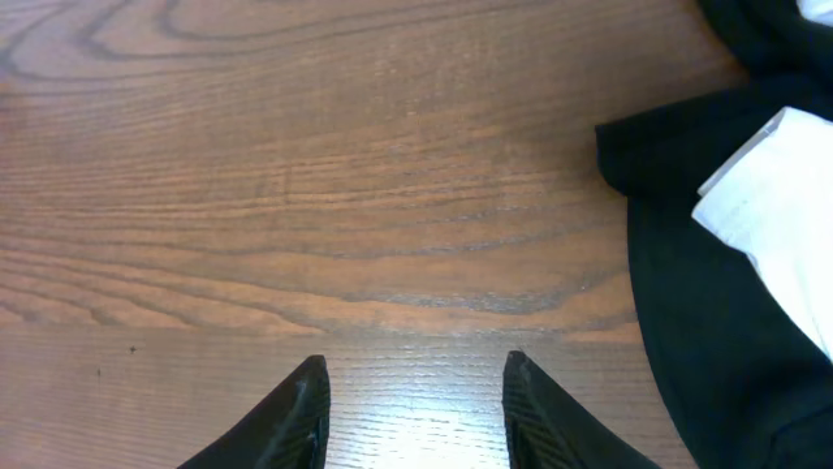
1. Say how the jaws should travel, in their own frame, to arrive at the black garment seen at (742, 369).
14.6 cm right; 6.1 cm down; 7.3 cm forward
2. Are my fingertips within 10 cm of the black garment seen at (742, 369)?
no
